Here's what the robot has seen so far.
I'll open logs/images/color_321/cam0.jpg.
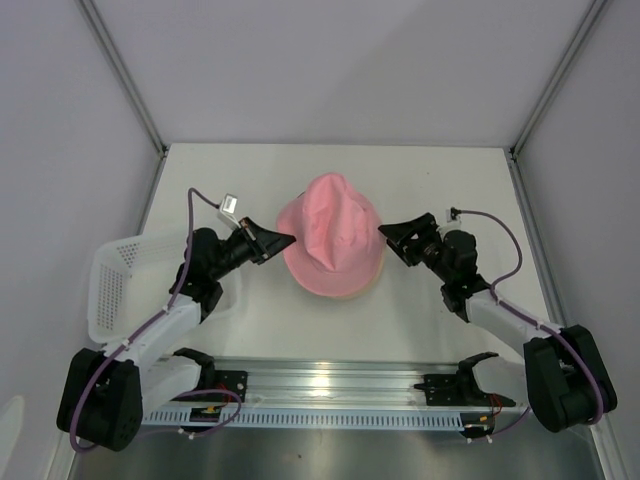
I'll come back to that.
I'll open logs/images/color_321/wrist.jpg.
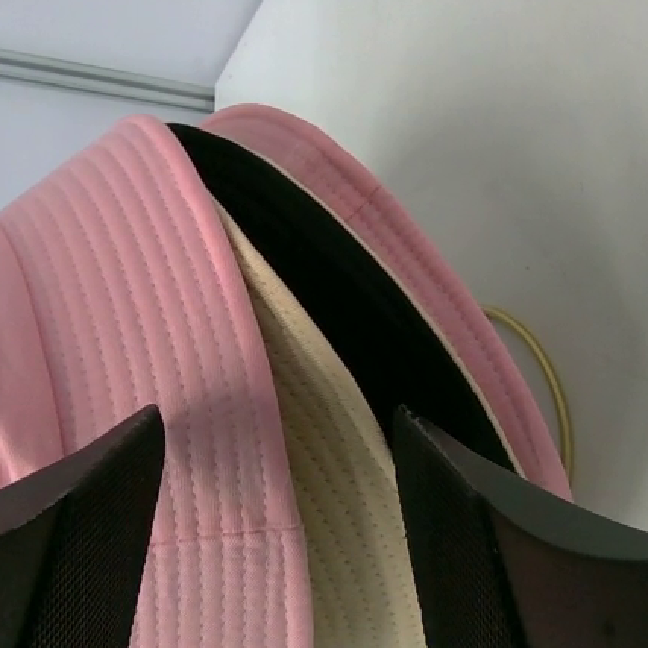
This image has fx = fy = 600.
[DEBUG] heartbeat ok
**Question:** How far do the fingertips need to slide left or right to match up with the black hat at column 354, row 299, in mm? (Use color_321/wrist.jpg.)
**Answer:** My estimate is 19 mm right.

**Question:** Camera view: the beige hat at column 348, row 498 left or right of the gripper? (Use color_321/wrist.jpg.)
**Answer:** Going by the photo, right.

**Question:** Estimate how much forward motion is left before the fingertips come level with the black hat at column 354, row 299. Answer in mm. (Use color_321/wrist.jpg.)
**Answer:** 27 mm.

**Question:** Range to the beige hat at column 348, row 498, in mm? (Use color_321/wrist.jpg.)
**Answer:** I'd estimate 157 mm.

